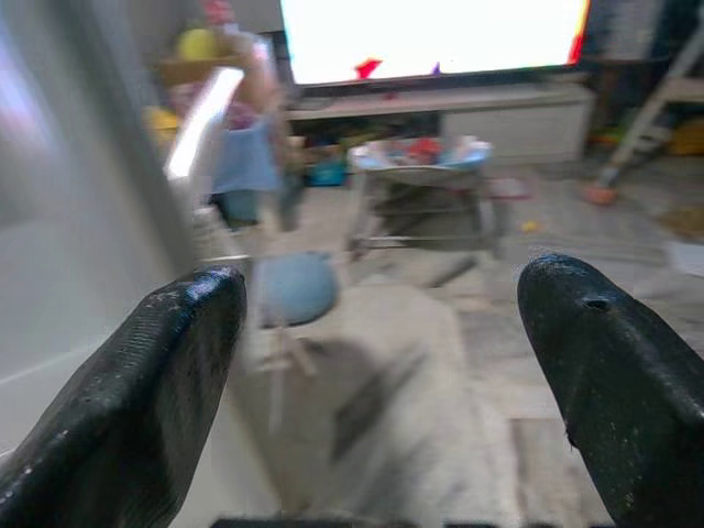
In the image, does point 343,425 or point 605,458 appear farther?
point 343,425

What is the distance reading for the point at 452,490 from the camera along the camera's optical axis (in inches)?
34.18

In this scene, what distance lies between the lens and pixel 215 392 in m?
0.083

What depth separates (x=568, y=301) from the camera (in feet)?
0.265

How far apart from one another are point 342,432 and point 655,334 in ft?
3.220

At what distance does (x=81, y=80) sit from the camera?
26.0 cm

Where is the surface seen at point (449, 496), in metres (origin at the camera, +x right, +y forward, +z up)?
(0.183, 0.858, -0.447)

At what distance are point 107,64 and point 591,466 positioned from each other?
1.009ft

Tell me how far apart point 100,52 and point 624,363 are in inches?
11.99

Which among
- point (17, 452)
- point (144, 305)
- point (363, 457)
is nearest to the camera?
point (17, 452)

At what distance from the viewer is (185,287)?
3.10 inches

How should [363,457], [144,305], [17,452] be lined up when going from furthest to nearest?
[363,457]
[144,305]
[17,452]

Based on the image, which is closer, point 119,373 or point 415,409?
point 119,373

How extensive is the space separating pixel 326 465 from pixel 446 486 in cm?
24.4

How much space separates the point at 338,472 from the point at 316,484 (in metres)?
0.049

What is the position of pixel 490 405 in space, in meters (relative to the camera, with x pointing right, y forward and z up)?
(0.305, 1.003, -0.316)

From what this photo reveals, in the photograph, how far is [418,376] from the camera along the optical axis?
1083mm

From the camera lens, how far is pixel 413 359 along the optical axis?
112.7 centimetres

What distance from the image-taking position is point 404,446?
3.093 feet

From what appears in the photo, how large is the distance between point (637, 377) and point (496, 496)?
3.045ft

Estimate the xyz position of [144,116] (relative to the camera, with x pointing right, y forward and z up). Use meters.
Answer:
(-0.138, 0.291, 0.098)

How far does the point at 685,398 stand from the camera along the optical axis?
58mm
